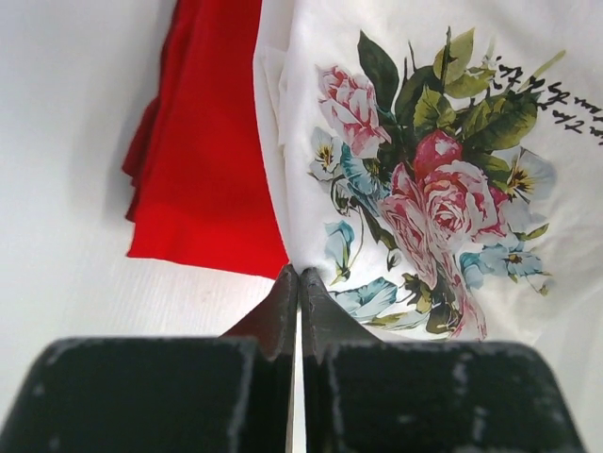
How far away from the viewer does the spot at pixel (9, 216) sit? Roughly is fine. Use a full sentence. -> From the viewpoint of this photo, the spot at pixel (9, 216) is 25 cm away.
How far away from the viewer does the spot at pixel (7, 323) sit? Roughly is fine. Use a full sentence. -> From the viewpoint of this photo, the spot at pixel (7, 323) is 26 cm away.
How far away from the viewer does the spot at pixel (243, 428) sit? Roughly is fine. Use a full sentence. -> From the viewpoint of this photo, the spot at pixel (243, 428) is 3 cm away.
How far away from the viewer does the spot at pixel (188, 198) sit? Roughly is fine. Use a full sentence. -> From the viewpoint of this photo, the spot at pixel (188, 198) is 29 cm away.
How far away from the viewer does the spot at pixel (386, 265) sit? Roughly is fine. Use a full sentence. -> From the viewpoint of this photo, the spot at pixel (386, 265) is 16 cm away.
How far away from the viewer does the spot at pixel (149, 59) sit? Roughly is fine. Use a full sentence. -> From the viewpoint of this photo, the spot at pixel (149, 59) is 26 cm away.
